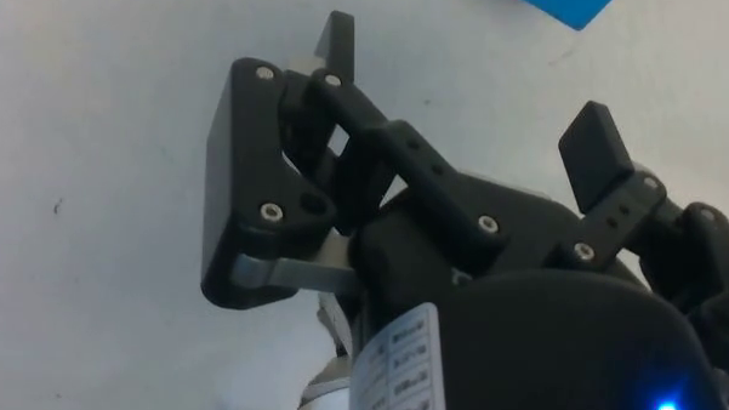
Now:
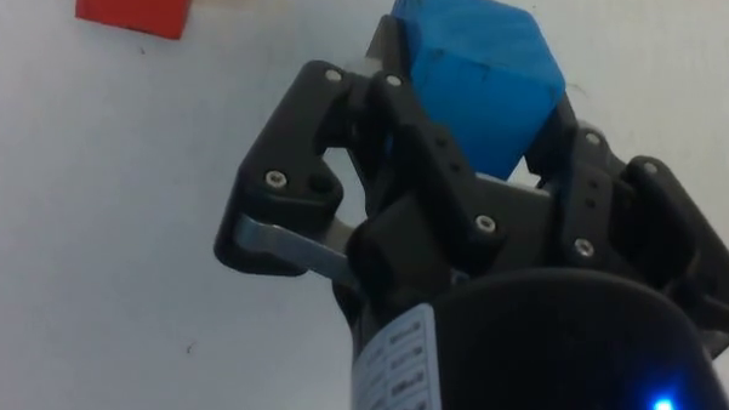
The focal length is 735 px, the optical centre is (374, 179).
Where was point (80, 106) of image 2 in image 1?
out of view
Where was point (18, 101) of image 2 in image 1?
out of view
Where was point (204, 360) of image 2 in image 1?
[79, 222]
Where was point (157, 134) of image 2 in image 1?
out of view
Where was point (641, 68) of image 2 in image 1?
out of view
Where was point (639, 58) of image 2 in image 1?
out of view
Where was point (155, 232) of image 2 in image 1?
out of view
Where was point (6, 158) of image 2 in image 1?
out of view
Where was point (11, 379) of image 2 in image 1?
out of view
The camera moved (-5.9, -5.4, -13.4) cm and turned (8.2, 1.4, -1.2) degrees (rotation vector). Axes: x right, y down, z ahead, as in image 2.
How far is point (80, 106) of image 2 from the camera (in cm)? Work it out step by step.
Same point in image 1: out of view, so can't triangulate
Depth by eye ~ 43.5 cm
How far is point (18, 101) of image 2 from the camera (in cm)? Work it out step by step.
Same point in image 1: out of view, so can't triangulate
Depth by eye ~ 43.0 cm
